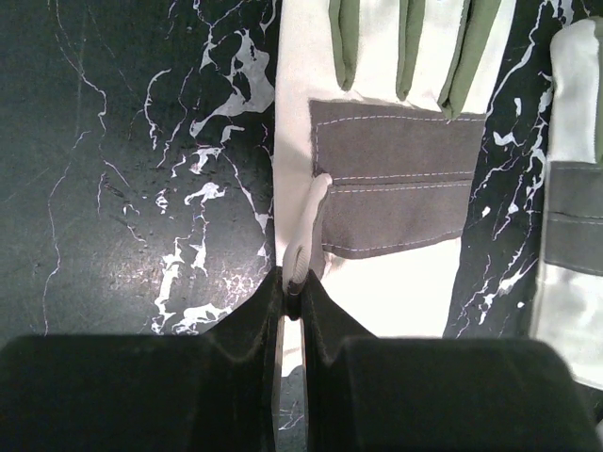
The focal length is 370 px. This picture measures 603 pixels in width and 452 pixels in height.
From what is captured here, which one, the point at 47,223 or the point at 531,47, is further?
the point at 531,47

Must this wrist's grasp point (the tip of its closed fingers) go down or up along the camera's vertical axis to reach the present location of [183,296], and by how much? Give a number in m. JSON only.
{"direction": "down", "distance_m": 0.022}

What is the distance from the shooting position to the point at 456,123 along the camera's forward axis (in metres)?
0.21

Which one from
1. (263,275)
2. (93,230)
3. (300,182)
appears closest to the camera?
(300,182)

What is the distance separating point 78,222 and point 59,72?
75mm

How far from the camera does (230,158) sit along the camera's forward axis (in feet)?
0.66

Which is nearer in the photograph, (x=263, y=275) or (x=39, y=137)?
(x=39, y=137)

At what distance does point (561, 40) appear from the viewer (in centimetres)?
21.0

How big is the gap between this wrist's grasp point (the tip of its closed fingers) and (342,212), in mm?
53

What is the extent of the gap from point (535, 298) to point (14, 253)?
13.75 inches

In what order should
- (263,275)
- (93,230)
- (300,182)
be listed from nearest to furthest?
(300,182)
(93,230)
(263,275)

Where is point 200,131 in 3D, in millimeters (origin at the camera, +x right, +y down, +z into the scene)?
(-49, -52, 194)

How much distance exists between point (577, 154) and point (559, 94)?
0.04m

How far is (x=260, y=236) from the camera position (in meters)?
0.22

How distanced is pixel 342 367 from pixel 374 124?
16.4 centimetres

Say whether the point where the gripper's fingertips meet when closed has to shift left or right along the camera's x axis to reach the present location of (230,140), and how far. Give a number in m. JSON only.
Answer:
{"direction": "left", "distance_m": 0.034}

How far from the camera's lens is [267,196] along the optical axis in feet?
0.70

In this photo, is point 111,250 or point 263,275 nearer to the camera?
point 111,250

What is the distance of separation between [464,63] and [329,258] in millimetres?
125

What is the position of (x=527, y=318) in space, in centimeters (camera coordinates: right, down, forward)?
(18.4, 7.1, 28.8)

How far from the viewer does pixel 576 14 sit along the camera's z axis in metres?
0.21

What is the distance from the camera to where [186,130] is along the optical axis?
192 mm

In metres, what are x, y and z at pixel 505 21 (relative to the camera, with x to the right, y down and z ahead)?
(0.115, -0.114, 0.199)

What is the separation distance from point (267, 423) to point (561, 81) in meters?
0.26

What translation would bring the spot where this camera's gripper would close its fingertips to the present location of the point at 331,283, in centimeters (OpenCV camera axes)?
(2.0, 1.0, 4.5)

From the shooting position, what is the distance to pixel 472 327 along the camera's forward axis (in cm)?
27.9

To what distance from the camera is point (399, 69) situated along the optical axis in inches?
7.16
